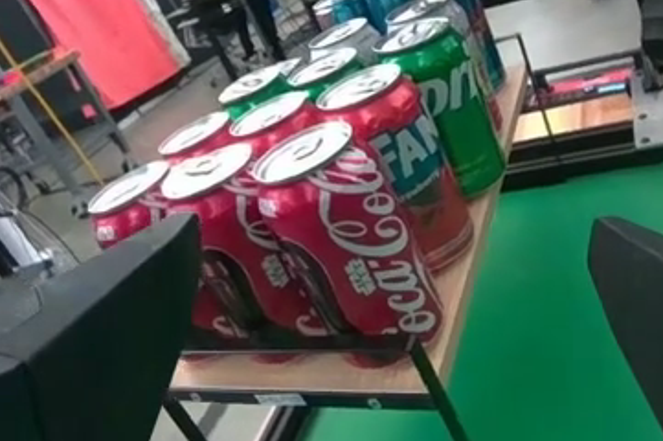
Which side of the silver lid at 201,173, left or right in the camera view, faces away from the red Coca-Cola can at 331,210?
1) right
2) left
2) left
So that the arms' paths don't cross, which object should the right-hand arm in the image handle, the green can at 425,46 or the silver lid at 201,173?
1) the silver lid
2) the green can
2) the green can
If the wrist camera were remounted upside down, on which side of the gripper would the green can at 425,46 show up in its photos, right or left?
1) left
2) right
1) left
